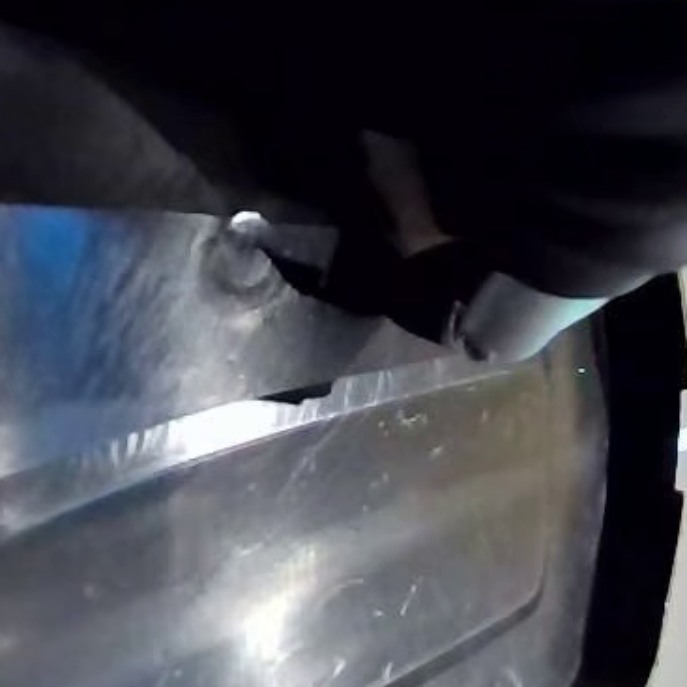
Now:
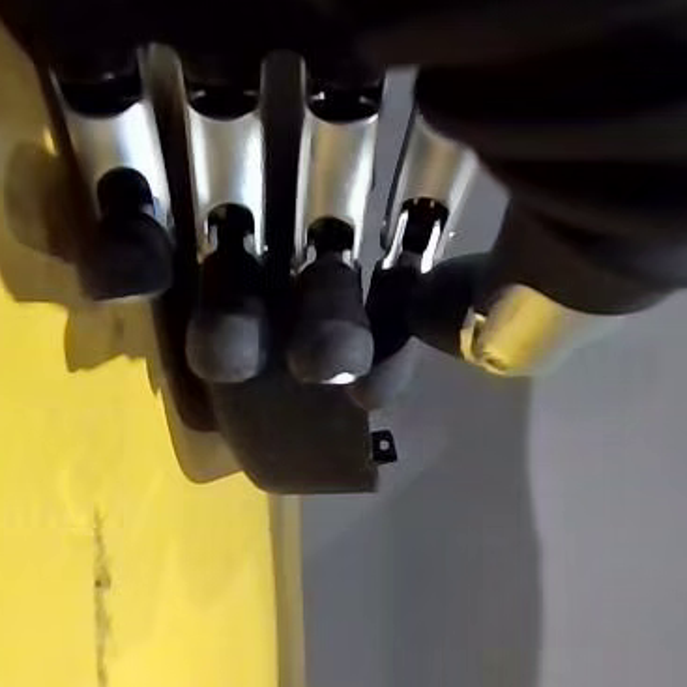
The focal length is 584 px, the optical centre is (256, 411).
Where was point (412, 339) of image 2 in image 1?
on the gripper
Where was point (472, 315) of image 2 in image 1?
on the gripper
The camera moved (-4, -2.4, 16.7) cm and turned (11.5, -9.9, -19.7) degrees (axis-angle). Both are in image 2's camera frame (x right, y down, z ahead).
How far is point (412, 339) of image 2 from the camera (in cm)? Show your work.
In image 1: it moves with the camera, so can't triangulate
Depth by eye ≈ 10.6 cm
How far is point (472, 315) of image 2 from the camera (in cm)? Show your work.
In image 1: it moves with the camera, so can't triangulate
Depth by eye ≈ 8.8 cm
